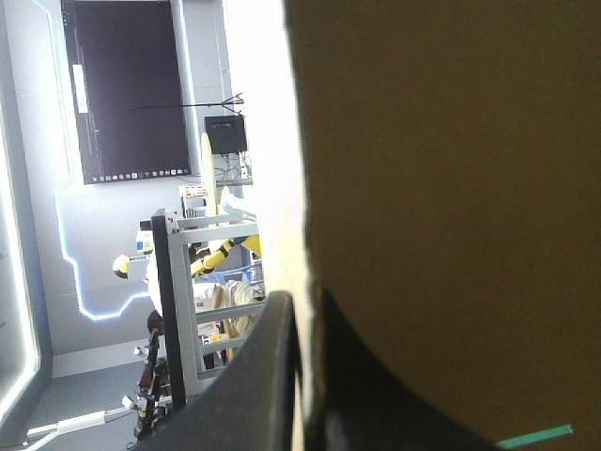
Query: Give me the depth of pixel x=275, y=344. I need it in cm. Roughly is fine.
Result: 9 centimeters
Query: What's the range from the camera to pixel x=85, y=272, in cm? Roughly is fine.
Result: 230 centimeters
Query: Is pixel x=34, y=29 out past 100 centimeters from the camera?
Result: yes
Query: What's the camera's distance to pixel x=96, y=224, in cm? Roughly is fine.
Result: 228 centimeters
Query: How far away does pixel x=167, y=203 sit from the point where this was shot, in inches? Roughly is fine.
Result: 94 inches
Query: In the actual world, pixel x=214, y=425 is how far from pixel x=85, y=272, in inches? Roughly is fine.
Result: 97 inches
